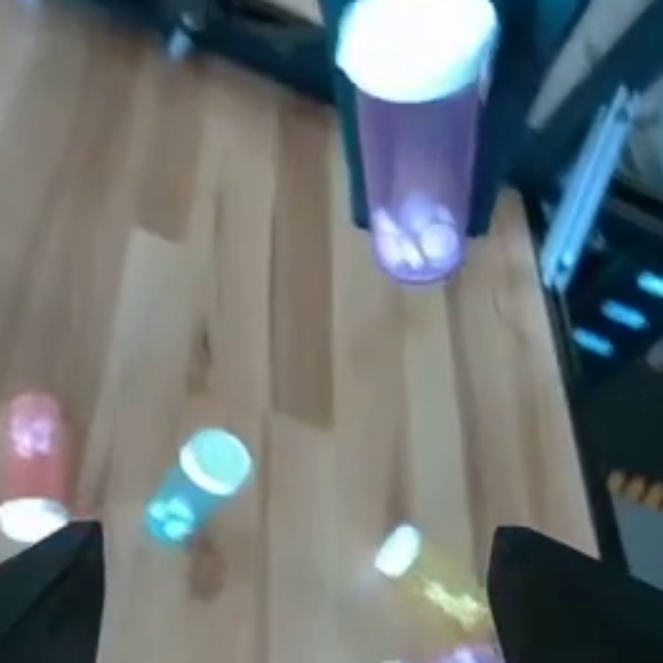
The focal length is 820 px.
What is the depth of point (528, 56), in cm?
19.0
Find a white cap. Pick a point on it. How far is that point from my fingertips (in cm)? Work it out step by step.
Where the fingertips would meet: pixel (315, 565), depth ≈ 11.0 cm
White cap: pixel (417, 41), depth ≈ 15.1 cm
Forward = object depth − fingertip depth = 15.1 − 11.0 = 4.1 cm
Right of the fingertips ≈ 2.3 cm
Down from the fingertips ≈ -9.0 cm
Distance = √(forward² + right² + down²) = √(4.1² + 2.3² + (-9.0)²) = 10.2 cm
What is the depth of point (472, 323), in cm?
55.9
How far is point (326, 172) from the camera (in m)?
0.58
